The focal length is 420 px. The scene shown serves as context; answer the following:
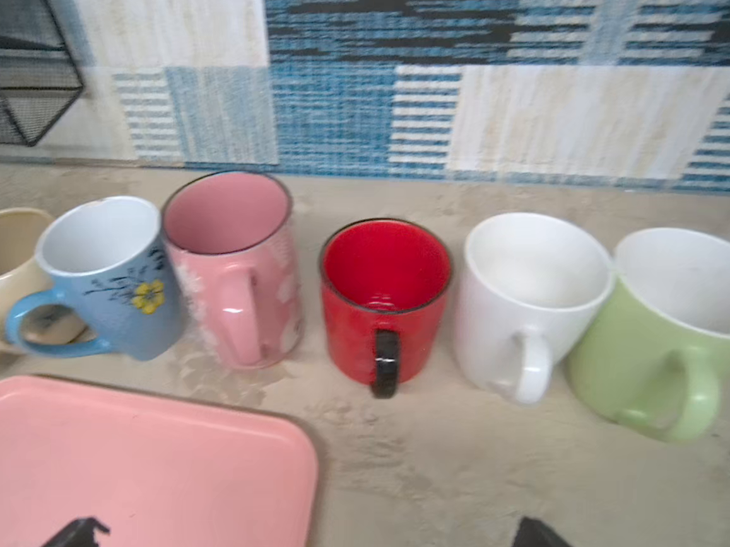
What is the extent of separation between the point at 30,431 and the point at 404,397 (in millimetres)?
275

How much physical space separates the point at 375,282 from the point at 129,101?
0.41 metres

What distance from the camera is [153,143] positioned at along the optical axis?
548mm

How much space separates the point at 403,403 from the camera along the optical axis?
1.023 feet

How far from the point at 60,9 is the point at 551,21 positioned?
0.52 metres

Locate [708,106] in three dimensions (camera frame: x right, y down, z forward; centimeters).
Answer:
(33.9, -15.4, 49.4)

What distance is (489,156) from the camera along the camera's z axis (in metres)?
0.54

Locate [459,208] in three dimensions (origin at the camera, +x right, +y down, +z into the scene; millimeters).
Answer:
(97, -63, 481)

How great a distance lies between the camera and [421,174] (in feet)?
1.83

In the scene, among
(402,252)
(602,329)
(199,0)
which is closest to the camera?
(602,329)

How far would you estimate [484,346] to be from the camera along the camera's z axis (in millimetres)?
283

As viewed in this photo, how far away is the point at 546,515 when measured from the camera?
0.27 m

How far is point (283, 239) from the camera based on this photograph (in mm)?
263

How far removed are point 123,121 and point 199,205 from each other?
1.110 ft

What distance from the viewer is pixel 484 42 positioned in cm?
46.8

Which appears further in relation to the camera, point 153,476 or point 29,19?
point 29,19

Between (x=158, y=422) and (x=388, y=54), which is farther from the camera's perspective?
(x=388, y=54)

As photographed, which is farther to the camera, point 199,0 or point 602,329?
point 199,0

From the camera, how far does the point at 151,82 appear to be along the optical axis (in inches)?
19.73

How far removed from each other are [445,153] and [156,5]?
358mm

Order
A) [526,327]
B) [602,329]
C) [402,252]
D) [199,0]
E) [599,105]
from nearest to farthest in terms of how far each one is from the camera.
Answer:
[526,327] < [602,329] < [402,252] < [199,0] < [599,105]

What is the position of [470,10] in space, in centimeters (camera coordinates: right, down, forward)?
(9.7, -23.7, 45.1)

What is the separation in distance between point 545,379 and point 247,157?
1.474 ft
